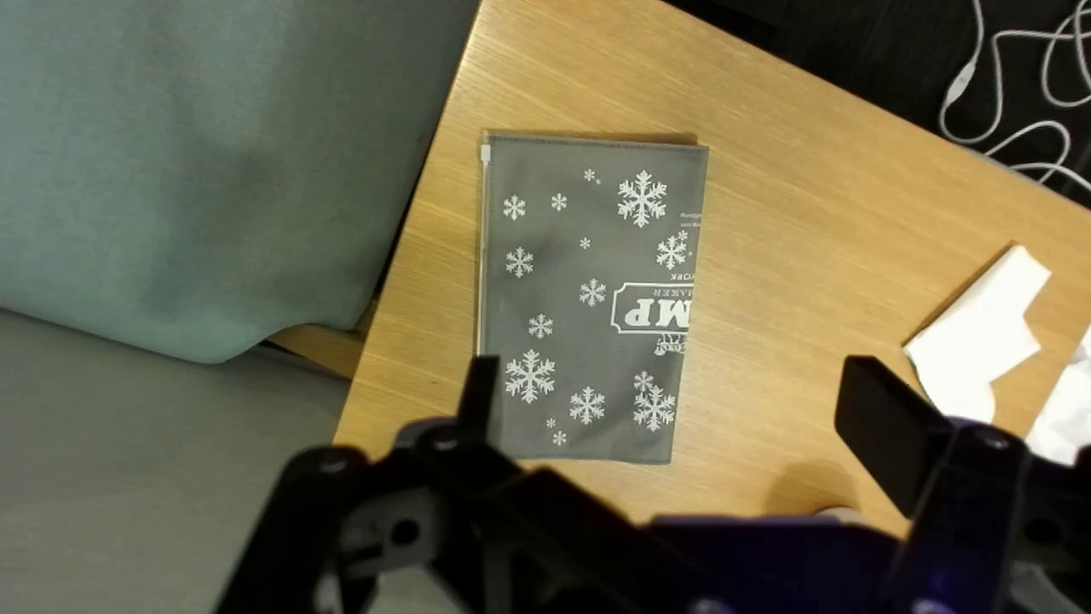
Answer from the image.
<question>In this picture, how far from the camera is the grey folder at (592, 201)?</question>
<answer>Approx. 489 millimeters</answer>
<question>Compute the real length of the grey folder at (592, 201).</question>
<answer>Approx. 272 millimeters</answer>
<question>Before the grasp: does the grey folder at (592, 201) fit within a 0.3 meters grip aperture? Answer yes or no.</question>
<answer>Yes</answer>
